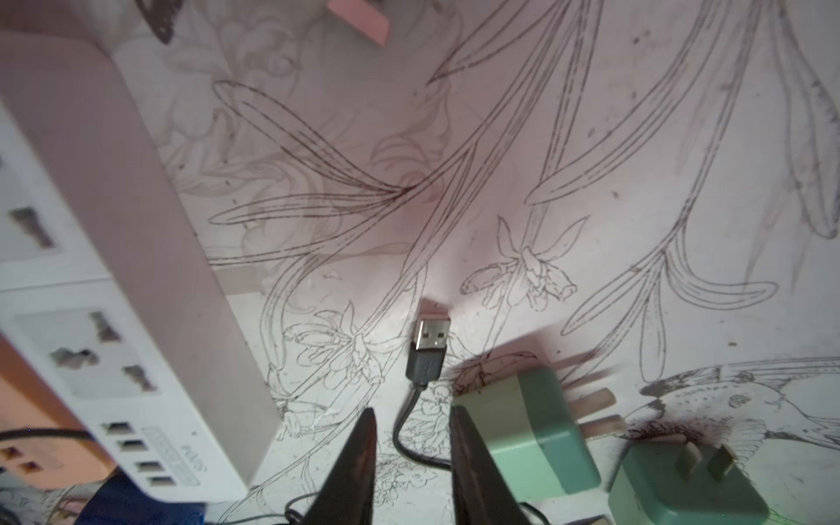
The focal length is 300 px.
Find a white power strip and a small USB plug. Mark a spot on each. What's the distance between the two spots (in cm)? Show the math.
White power strip: pixel (118, 320), depth ≈ 8.8 cm
Small USB plug: pixel (427, 352), depth ≈ 11.4 cm
Difference across the image ≈ 9.5 cm
Depth difference = 11.4 - 8.8 = 2.6 cm
Distance = sqrt(difference across the image^2 + depth difference^2) = sqrt(9.5^2 + 2.6^2) = 9.8 cm
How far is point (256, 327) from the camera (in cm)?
12.5
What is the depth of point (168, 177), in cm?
9.9
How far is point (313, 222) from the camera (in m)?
0.104
